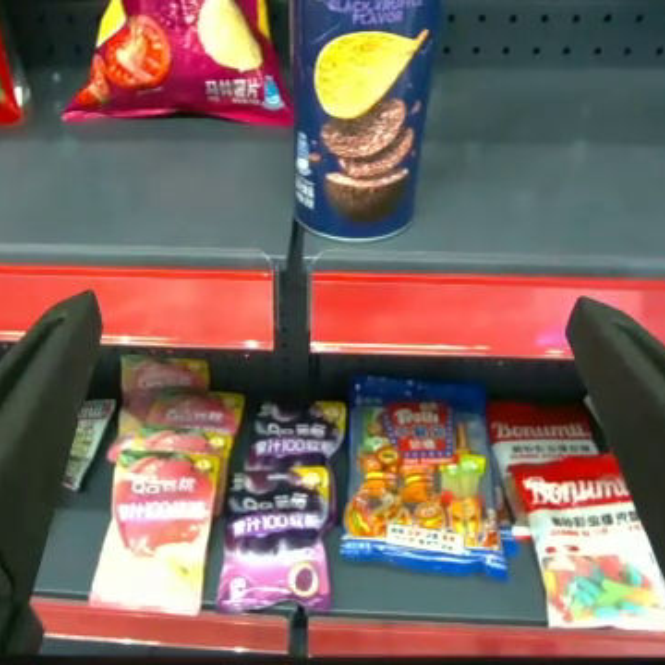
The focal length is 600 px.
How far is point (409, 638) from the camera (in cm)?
56.9
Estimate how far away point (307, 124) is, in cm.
28.1
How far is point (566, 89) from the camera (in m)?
0.465
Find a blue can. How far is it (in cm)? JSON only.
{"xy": [364, 39], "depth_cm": 24.6}
